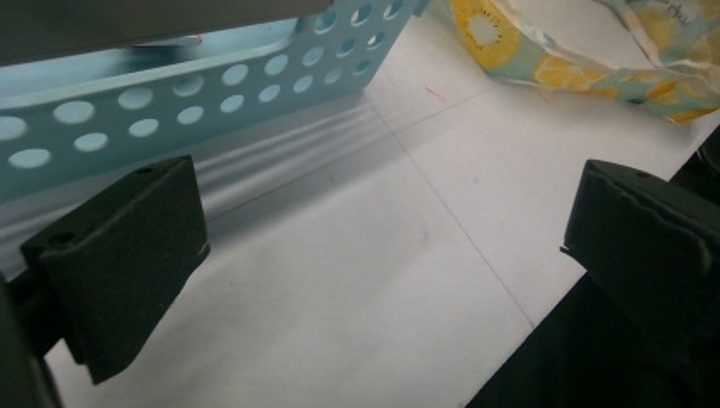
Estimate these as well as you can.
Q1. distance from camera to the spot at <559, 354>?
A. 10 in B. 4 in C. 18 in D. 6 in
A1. D. 6 in

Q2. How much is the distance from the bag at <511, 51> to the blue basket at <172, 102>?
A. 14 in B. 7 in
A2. B. 7 in

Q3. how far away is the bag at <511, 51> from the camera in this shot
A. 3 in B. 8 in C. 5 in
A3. B. 8 in

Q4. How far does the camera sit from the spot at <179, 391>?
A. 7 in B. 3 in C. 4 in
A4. C. 4 in

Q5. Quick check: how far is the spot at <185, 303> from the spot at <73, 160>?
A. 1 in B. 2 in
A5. B. 2 in

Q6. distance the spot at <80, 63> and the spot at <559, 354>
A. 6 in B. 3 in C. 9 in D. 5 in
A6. C. 9 in

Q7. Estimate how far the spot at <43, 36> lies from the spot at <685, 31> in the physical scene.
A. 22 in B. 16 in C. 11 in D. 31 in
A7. B. 16 in

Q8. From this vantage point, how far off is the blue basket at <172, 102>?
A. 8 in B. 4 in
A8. B. 4 in

